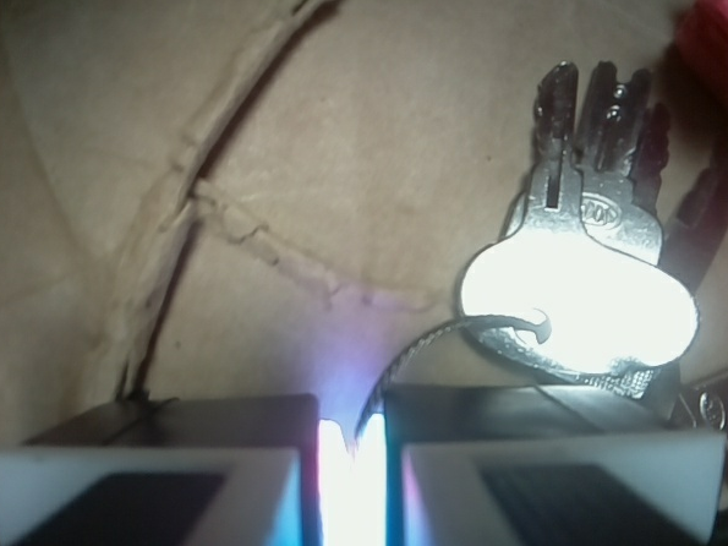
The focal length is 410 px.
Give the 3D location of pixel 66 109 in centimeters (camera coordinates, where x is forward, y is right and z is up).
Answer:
(5.9, -4.7, 2.6)

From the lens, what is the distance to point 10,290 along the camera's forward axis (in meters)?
0.056

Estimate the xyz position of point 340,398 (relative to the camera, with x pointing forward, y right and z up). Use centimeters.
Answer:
(6.2, -0.4, -1.9)

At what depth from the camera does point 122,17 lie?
6.0 cm

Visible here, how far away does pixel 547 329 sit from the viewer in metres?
0.067

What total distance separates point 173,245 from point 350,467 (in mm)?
45

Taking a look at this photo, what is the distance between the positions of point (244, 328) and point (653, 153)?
7.6 centimetres

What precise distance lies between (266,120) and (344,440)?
52mm

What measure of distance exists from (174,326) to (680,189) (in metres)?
0.089

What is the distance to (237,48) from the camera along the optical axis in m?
0.062

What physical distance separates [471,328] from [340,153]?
0.035 metres

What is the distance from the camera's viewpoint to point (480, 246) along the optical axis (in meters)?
0.066

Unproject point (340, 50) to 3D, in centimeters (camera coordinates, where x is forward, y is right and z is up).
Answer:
(6.5, -0.4, 3.6)

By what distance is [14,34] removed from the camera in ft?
0.189

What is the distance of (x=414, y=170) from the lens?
66 millimetres

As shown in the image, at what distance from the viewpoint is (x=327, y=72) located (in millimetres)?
65

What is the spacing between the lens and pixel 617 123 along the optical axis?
7.0cm
